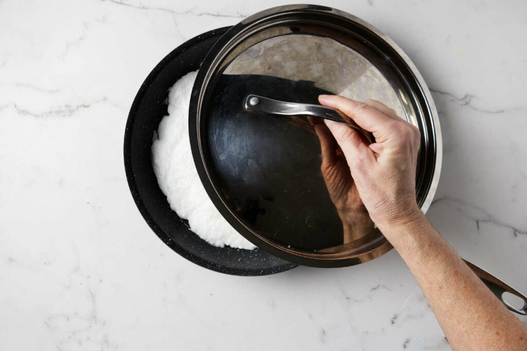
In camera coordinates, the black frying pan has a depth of 56 cm.
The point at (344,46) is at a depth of 47 cm.
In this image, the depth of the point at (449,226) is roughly 61 cm.
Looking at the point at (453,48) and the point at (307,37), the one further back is the point at (453,48).
